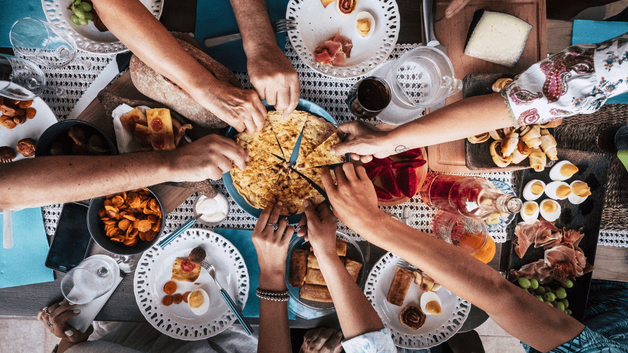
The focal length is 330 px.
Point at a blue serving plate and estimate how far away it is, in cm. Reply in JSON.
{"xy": [293, 158], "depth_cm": 77.3}
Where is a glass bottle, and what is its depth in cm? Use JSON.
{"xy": [466, 196], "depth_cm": 74.8}
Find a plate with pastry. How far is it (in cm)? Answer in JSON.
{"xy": [285, 161], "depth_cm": 77.1}
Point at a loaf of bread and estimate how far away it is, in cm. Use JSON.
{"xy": [176, 91], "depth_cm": 68.9}
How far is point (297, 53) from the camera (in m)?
0.774
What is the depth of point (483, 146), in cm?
75.9
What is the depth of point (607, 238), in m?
0.863
